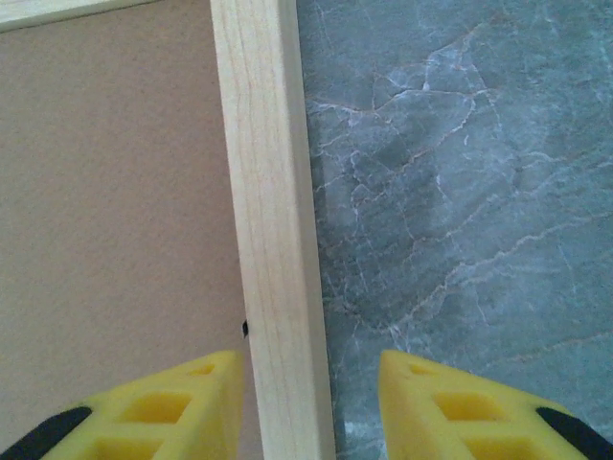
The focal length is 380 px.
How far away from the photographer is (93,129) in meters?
0.13

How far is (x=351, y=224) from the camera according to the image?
124 millimetres

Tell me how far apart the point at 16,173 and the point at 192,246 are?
7.5cm

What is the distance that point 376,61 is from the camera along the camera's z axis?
115 millimetres

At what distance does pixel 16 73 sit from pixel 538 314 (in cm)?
19.8

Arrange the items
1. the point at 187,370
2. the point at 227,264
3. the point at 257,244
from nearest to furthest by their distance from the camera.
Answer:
the point at 187,370
the point at 257,244
the point at 227,264

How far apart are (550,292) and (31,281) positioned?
7.41 inches

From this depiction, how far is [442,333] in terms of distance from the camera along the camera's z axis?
12.4 cm

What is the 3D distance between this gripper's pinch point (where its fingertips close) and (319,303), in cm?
3.2

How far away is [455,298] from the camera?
4.79 inches

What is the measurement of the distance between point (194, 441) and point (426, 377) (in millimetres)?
45

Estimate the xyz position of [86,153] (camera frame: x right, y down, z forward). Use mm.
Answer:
(-81, -26, 134)

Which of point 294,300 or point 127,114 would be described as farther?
point 127,114

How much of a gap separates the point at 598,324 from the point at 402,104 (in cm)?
9.1

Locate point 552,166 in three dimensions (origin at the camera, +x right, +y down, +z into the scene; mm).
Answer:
(72, -18, 110)

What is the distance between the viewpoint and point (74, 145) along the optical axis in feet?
0.44

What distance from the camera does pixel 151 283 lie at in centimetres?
13.8

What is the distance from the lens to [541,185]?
112 millimetres

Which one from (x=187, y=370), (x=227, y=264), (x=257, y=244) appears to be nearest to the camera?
(x=187, y=370)

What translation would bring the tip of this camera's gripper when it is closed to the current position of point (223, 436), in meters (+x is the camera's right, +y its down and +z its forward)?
(-0.018, 0.007, -0.018)

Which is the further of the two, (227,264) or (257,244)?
(227,264)

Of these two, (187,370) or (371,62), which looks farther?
(371,62)

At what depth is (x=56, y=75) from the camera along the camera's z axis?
0.437ft

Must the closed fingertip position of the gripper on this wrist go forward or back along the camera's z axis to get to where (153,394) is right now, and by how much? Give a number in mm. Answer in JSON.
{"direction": "back", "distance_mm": 22}

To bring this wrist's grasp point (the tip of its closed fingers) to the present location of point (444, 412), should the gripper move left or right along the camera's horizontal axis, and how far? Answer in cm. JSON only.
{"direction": "right", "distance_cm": 2.6}

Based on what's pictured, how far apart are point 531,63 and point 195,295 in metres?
0.13

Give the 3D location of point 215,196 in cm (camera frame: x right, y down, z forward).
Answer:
(-3.2, -1.0, 12.7)
